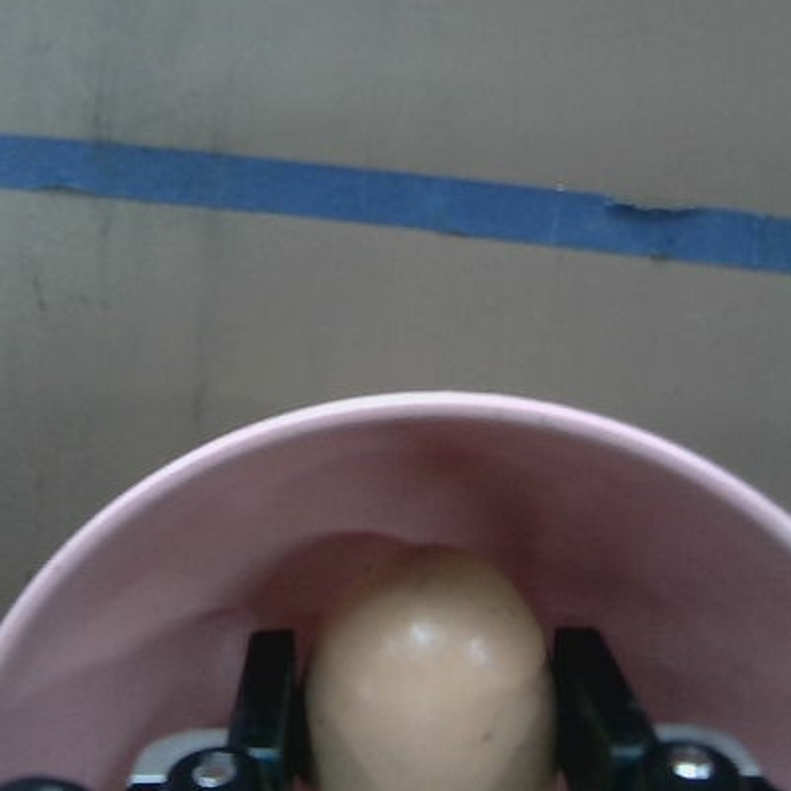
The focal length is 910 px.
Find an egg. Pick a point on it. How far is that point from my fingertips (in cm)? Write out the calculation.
Where the fingertips would meet: pixel (423, 683), depth ≈ 16.0 cm
Egg: pixel (429, 687), depth ≈ 13.4 cm
Ahead = object depth - fingertip depth = 13.4 - 16.0 = -2.6 cm
Right of the fingertips ≈ -0.1 cm
Down from the fingertips ≈ -0.9 cm
Distance = √(ahead² + right² + down²) = √((-2.6)² + (-0.1)² + (-0.9)²) = 2.8 cm
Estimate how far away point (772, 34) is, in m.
0.161
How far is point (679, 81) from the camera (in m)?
0.162
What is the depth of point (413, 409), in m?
0.111
